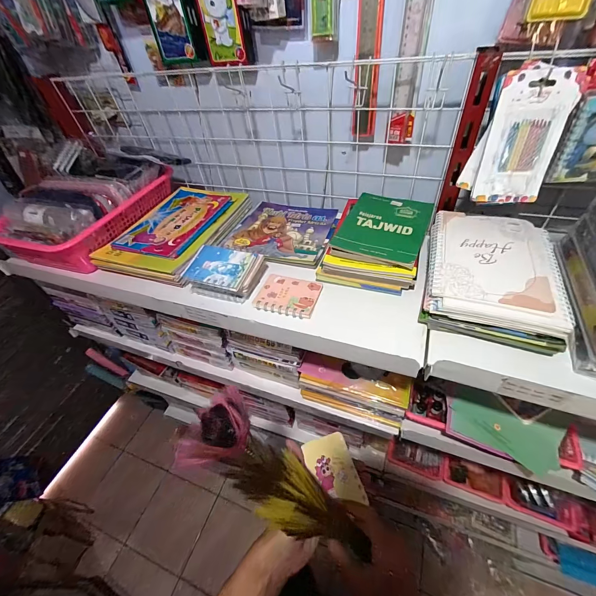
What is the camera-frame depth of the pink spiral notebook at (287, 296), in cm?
49.4
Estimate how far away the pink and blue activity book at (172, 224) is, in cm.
63.2
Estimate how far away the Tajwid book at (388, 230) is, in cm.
50.7
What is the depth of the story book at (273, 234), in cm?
62.1
